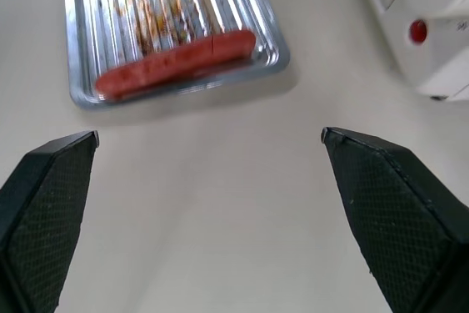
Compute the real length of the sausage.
About 10.5 centimeters

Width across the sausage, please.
About 2.1 centimeters

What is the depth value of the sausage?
About 20.4 centimeters

